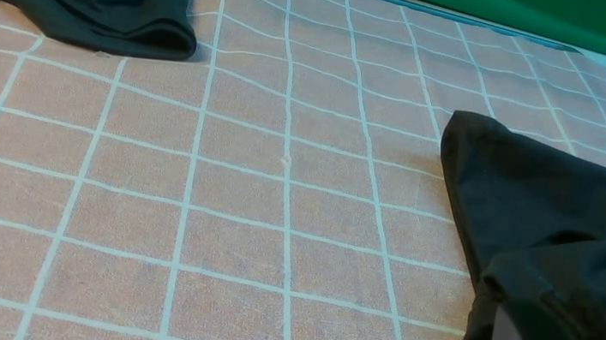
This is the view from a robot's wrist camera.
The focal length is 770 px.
At what distance from the camera does the spot at pixel 515,274 appear (centimetres)?
=> Approximately 32.8 cm.
Depth estimate for the spot at pixel 510,1, please. Measure in centimetres.
=> Approximately 66.1 cm.
What's farther from the viewpoint: the spot at pixel 159,27 or the spot at pixel 62,171?
=> The spot at pixel 159,27.
